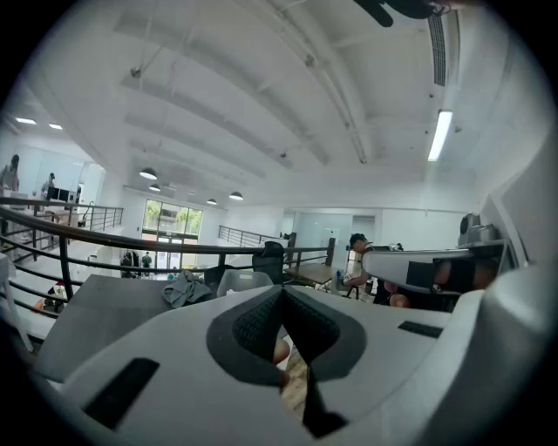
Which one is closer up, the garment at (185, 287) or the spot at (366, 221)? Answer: garment at (185, 287)
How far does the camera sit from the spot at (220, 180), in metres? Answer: 5.759
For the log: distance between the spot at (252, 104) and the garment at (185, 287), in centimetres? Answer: 321.7
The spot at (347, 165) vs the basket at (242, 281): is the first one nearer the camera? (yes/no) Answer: no
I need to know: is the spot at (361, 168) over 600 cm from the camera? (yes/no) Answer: no
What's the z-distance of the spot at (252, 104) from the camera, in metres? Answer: 2.190
